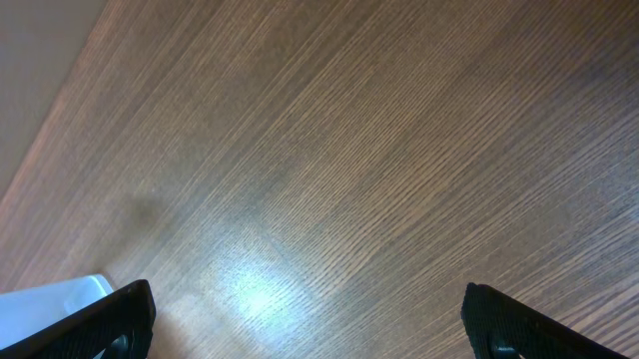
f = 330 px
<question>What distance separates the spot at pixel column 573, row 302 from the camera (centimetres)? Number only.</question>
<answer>21.3</answer>
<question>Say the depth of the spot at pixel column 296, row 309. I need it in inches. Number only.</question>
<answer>11.2</answer>
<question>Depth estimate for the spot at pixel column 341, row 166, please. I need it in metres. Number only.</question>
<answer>0.265</answer>
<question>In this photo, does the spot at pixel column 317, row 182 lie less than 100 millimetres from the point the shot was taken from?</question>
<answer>no</answer>
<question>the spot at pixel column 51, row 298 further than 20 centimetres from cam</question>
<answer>yes</answer>
